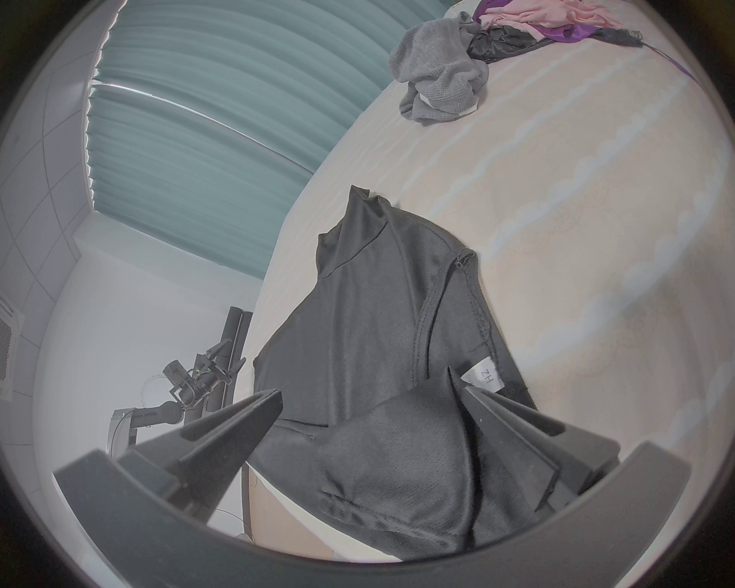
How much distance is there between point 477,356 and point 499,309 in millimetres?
33

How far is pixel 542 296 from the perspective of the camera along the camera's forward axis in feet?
0.296

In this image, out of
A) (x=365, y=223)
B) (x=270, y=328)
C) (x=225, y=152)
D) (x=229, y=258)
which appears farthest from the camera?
(x=229, y=258)

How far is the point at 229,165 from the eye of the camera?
4.145 ft

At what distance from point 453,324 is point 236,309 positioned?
2482mm

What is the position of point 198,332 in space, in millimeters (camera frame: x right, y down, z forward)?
(-1844, 425, 1711)

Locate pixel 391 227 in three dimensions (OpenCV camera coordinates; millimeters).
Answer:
(24, -68, 197)

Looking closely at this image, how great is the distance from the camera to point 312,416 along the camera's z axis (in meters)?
0.223

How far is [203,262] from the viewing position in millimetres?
1965

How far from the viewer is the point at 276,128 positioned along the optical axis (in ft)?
3.551

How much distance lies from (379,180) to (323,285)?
198mm

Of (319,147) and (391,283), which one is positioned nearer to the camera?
(391,283)

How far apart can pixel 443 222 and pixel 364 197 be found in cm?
11.7

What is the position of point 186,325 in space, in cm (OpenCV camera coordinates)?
(-195.8, 34.1, 165.0)

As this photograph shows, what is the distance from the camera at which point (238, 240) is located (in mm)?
1968

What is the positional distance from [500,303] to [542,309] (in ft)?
0.084

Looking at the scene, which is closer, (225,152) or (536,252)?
(536,252)

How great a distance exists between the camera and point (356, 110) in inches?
40.44

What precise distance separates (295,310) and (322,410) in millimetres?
220

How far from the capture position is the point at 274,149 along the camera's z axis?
1220 millimetres

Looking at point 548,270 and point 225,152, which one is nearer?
point 548,270

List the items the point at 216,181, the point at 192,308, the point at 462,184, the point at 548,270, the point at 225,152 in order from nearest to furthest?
1. the point at 548,270
2. the point at 462,184
3. the point at 225,152
4. the point at 216,181
5. the point at 192,308

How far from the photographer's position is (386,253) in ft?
0.695
